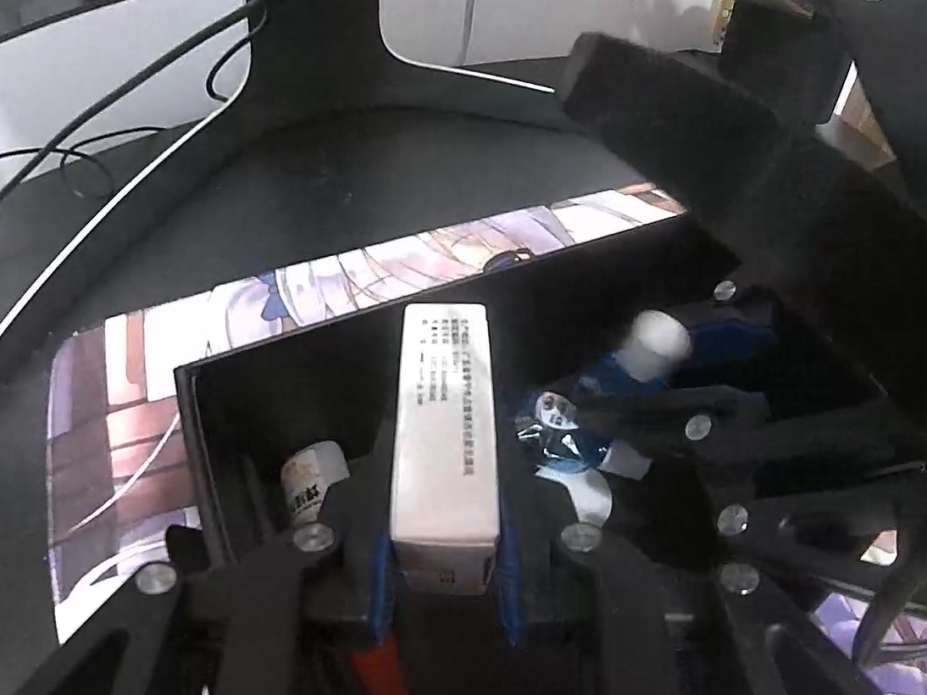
closest to cam between the bottle and the open black box at (199,419)?
Options: the open black box | the bottle
Answer: the open black box
How far is the orange-red cap from me, looking through this camera?
Options: 24.2 cm | 8.0 cm | 11.6 cm | 16.7 cm
Answer: 11.6 cm
width of the long white medicine box at (445,419)?
Options: 9.6 cm | 5.6 cm | 1.9 cm | 3.2 cm
Answer: 1.9 cm
The long white medicine box at (445,419) is how far from the camera?
Options: 16.3 cm | 9.7 cm
Answer: 9.7 cm
